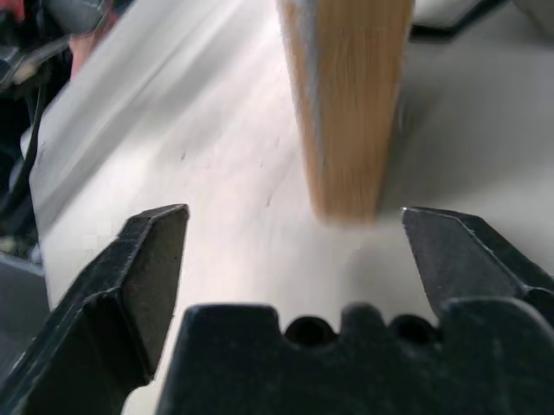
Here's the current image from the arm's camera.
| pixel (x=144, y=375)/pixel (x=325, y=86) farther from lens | pixel (x=325, y=86) |
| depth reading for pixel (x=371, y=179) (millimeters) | 119 |
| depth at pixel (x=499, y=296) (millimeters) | 64 |
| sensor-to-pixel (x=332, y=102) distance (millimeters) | 97 |
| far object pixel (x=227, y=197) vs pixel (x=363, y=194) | pixel (x=227, y=197) |
